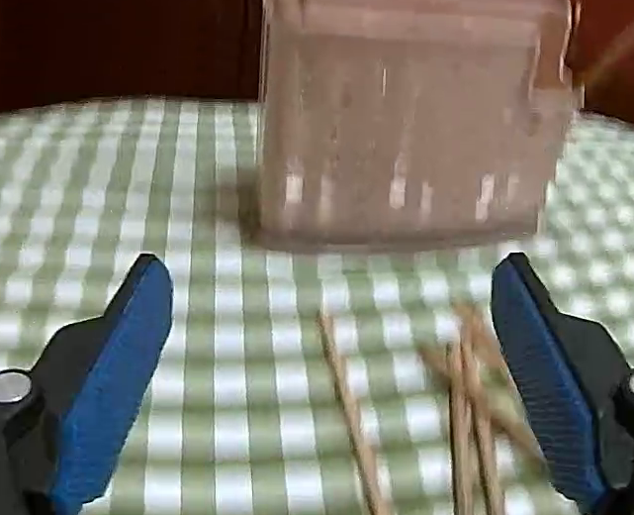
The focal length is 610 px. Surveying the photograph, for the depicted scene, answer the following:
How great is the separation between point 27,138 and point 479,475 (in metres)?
0.385

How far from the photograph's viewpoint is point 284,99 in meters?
0.294

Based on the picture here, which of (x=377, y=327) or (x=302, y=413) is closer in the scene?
(x=302, y=413)

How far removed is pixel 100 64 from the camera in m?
0.844

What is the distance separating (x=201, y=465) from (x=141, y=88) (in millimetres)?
715

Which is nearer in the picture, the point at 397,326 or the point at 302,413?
the point at 302,413

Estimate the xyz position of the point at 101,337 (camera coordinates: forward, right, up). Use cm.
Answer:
(9.5, -3.5, -1.4)

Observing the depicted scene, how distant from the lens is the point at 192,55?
0.792 m

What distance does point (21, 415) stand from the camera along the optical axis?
76mm

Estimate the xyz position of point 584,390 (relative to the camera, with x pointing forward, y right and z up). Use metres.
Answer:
(0.084, 0.039, -0.021)

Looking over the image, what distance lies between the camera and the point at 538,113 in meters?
0.320

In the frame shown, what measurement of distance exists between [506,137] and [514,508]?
199mm

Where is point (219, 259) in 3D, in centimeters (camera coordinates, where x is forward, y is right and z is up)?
(35.5, -5.7, -0.2)

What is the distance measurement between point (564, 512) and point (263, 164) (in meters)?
0.233

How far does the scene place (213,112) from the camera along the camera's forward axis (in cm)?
50.0

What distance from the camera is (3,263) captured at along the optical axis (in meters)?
0.325

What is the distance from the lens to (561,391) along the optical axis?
0.087 m

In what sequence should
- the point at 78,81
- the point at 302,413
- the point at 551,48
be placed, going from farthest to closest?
the point at 78,81 → the point at 551,48 → the point at 302,413

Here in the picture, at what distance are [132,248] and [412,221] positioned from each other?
16.7 centimetres

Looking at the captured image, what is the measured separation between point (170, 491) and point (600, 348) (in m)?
0.202

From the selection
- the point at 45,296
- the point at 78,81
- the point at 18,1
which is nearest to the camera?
the point at 45,296

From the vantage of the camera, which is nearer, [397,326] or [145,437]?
[145,437]

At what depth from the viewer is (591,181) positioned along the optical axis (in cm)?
45.5
